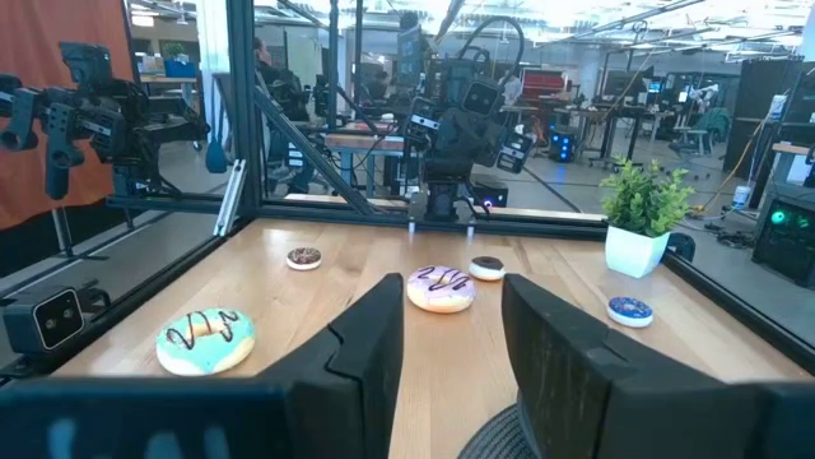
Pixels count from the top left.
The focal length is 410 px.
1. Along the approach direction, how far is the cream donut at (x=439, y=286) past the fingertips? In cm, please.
Around 34.4 centimetres to go.
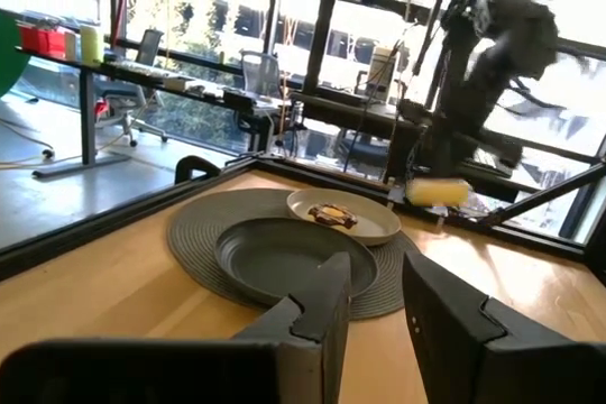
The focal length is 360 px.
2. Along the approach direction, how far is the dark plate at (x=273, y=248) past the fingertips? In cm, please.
Around 33.1 centimetres to go.
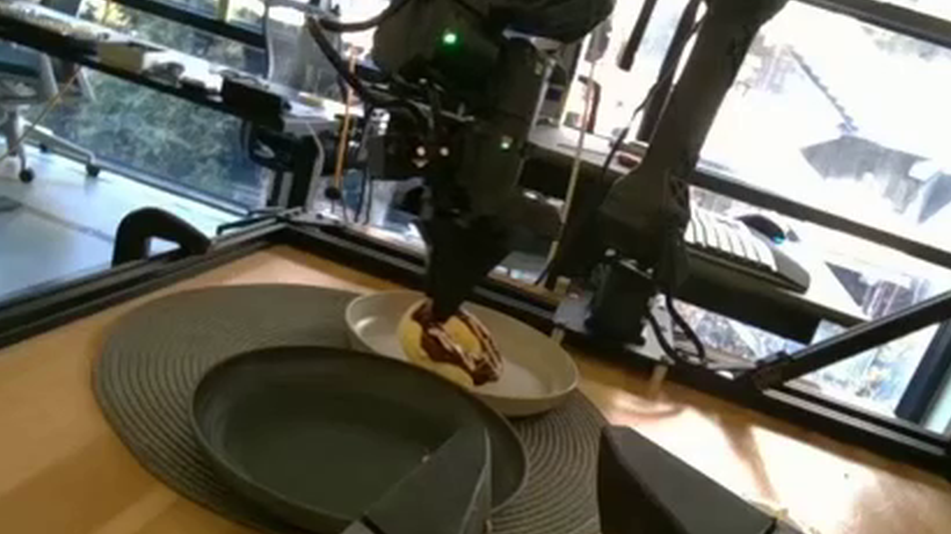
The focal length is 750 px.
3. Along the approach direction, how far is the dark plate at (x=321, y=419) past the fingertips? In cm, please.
Around 32.6 centimetres to go.
